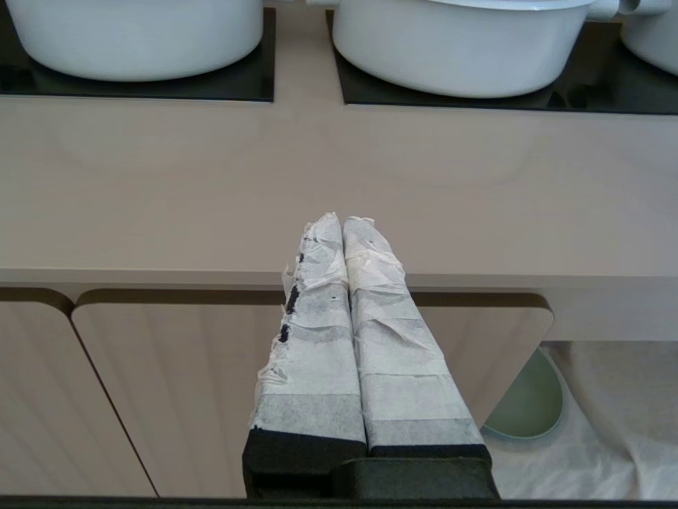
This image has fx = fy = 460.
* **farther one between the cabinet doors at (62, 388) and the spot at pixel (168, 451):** the spot at pixel (168, 451)
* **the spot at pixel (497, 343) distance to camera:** 42.4 cm
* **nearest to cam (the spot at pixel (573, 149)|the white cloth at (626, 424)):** the spot at pixel (573, 149)
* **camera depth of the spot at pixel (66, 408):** 45.3 cm
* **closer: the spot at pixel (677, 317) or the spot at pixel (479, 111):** the spot at pixel (677, 317)
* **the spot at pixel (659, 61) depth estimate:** 69.5 cm
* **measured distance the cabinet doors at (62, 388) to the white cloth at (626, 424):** 83.2 cm
